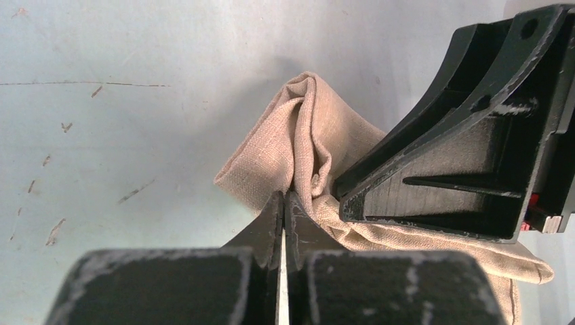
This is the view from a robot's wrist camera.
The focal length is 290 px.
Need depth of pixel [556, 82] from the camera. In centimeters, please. 11.2 cm, roughly.
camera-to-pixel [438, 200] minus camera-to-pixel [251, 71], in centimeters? That's about -2.4 cm.
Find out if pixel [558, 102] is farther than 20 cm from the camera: no
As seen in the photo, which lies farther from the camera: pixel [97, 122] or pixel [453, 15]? Pixel [453, 15] is more distant.
